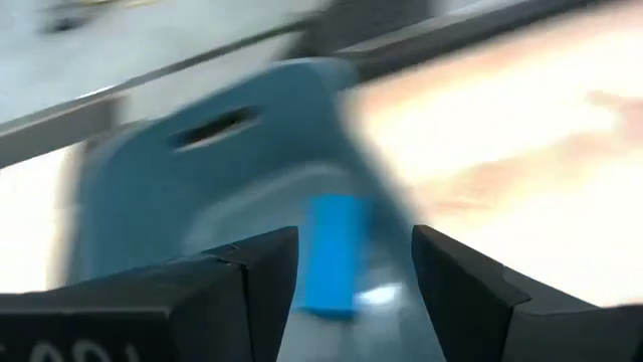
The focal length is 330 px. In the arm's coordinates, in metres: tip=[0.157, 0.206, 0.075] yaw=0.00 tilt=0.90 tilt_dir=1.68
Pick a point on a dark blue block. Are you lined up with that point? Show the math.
Dark blue block: pixel (332, 251)
Going straight down, the gripper lands at: (365, 298)
Offset right in the image ≈ -0.016 m
Offset up in the image ≈ 0.020 m
Image right, in the arm's axes = (cos(yaw), sin(yaw)) = (cos(0.00), sin(0.00)) = (1.000, 0.000)
Image up, in the arm's axes = (-sin(yaw), cos(yaw)) = (0.000, 1.000)
Move = offset right * image right + offset up * image up = -0.016 * (1.000, 0.000) + 0.020 * (0.000, 1.000) = (-0.016, 0.020) m
Target = tip + move = (0.157, 0.206) + (-0.016, 0.020) = (0.141, 0.226) m
Length of the move = sqrt((-0.016)^2 + 0.020^2) = 0.026 m
Lined up (within 0.02 m)? 0.026 >= 0.02, so no
